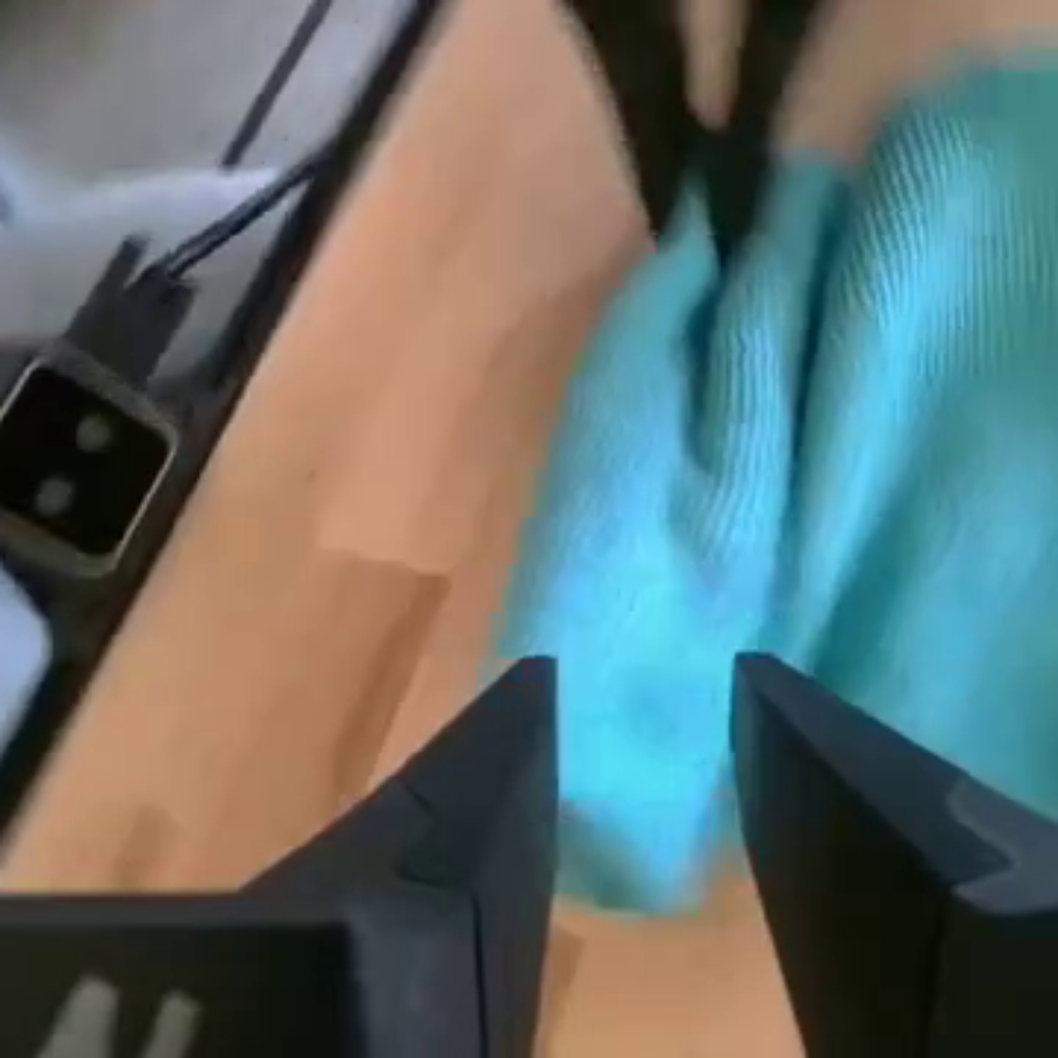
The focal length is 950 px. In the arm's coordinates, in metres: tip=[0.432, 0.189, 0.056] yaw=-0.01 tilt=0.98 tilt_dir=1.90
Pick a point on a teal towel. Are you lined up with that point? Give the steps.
Teal towel: at (968, 465)
Going straight down, the gripper lands at: (781, 811)
Gap right in the image ≈ 0.040 m
Gap up in the image ≈ 0.053 m
Image right, in the arm's axes = (cos(yaw), sin(yaw)) = (cos(-0.01), sin(-0.01)) = (1.000, -0.010)
Image up, in the arm's axes = (-sin(yaw), cos(yaw)) = (0.010, 1.000)
Move = gap right * image right + gap up * image up = 0.040 * (1.000, -0.010) + 0.053 * (0.010, 1.000) = (0.041, 0.053) m
New position = tip + move = (0.432, 0.189) + (0.041, 0.053) = (0.473, 0.242) m
Length of the move = sqrt(0.041^2 + 0.053^2) = 0.067 m
Lined up (within 0.02 m)? 0.067 >= 0.02, so no
